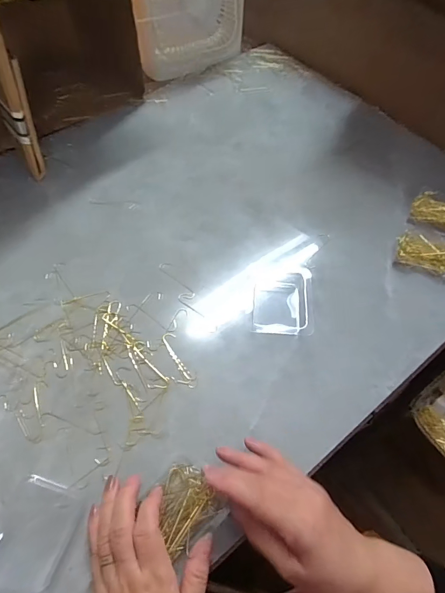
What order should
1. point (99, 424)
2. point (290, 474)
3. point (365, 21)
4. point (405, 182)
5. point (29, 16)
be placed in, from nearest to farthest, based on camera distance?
1. point (290, 474)
2. point (99, 424)
3. point (405, 182)
4. point (365, 21)
5. point (29, 16)

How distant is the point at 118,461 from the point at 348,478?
54.2 cm

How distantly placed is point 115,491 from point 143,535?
52 millimetres

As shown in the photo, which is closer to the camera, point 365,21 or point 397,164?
point 397,164

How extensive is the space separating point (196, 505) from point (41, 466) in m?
0.15

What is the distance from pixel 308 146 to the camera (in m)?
0.62

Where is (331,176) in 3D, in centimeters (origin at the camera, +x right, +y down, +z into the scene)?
(16.0, -17.4, 58.0)

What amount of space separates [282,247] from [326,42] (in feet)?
1.55

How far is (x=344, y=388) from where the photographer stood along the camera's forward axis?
391 mm

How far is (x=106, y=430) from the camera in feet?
1.18

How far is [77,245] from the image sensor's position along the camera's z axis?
495mm

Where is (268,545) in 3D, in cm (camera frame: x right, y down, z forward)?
(3.5, 19.2, 27.2)

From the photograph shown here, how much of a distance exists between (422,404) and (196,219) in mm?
415

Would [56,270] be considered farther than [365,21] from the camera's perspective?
No

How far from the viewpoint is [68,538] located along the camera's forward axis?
0.31 m

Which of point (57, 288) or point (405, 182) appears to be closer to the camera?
point (57, 288)

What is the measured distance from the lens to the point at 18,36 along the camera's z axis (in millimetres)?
770

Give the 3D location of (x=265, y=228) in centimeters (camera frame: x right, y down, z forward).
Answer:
(5.7, -8.8, 51.9)

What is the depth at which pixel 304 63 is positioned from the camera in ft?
2.58

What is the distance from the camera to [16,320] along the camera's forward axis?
0.43 m

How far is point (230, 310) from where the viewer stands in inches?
17.30

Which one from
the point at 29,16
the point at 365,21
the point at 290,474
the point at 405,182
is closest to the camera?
the point at 290,474

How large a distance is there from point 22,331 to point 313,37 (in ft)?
2.37
